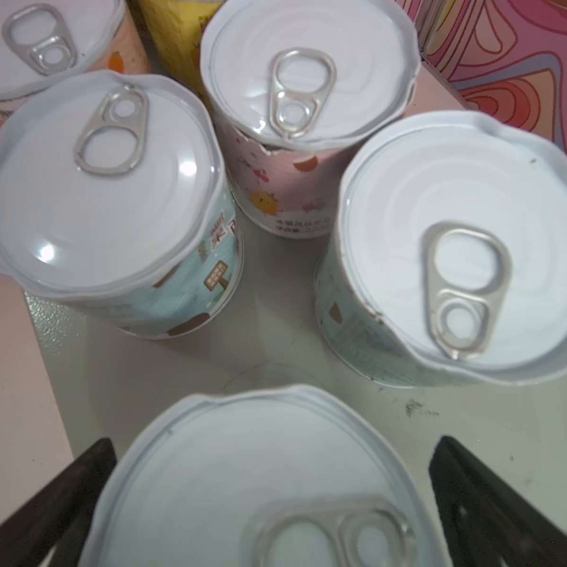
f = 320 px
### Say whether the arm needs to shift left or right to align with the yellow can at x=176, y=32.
left

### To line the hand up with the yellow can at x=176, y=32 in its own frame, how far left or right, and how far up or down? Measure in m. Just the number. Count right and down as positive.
(-0.04, -0.11)

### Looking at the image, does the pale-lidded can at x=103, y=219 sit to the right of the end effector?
No

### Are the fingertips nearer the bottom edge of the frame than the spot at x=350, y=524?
No

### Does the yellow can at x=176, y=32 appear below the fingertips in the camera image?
No

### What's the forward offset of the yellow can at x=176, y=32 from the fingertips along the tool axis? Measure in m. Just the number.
0.10

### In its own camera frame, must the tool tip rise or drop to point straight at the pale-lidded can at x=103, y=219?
up

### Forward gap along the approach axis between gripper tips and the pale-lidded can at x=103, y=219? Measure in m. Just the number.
0.03

